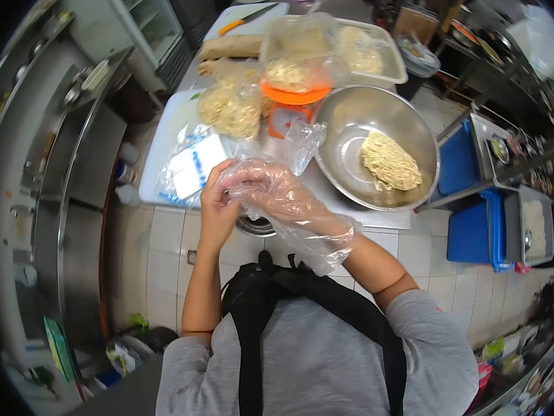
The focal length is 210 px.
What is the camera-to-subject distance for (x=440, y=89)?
146.5 centimetres

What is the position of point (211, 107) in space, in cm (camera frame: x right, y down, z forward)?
(-18.0, -27.1, 51.2)

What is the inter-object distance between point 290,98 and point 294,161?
0.183m

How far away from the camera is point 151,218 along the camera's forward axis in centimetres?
146.5

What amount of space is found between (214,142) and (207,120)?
0.231ft

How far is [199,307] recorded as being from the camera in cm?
31.5

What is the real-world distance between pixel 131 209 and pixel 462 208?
2.543 meters

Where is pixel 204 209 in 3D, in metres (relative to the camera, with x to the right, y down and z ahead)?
(-0.106, 0.002, 0.301)

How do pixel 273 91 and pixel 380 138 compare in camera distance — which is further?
pixel 380 138

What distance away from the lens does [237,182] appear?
10.04 inches

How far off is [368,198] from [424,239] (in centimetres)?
112.8

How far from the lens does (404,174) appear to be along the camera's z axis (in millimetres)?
441

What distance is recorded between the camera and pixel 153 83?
131.0cm

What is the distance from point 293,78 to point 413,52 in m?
1.906

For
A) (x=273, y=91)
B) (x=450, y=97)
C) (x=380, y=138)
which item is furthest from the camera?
(x=450, y=97)

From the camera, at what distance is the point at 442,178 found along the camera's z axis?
41.76 inches

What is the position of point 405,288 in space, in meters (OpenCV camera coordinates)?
(0.205, 0.130, 0.279)

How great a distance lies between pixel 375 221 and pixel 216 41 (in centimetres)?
85.6

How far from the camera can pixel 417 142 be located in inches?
16.95

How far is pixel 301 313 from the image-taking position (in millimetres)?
269

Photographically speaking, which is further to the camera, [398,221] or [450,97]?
[450,97]

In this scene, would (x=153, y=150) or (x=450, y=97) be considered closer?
(x=153, y=150)

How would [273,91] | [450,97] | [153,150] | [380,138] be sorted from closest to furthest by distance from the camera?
[273,91]
[380,138]
[153,150]
[450,97]
